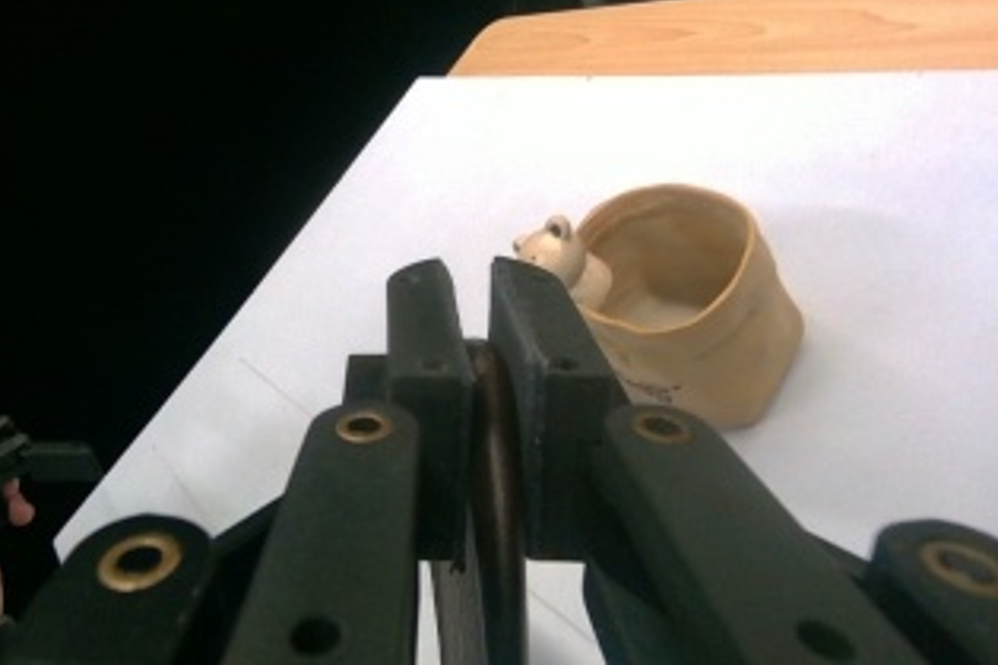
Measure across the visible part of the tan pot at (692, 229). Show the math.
Physical size ~ 10.1 cm
Opposite edges: (631, 192), (746, 421)
Apparent size = sqrt((746 - 631)**2 + (421 - 192)**2) = 256 px
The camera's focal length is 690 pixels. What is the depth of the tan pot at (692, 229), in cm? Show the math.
Distance = focal length * physical size / apparent size = 690 * 10.1 / 256 = 27.2 cm
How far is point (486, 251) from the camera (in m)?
0.441
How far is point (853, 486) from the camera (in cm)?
24.2
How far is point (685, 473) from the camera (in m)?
0.066
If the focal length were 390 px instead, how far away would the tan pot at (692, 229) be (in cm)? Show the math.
Distance = focal length * physical size / apparent size = 390 * 10.1 / 256 = 15.4 cm
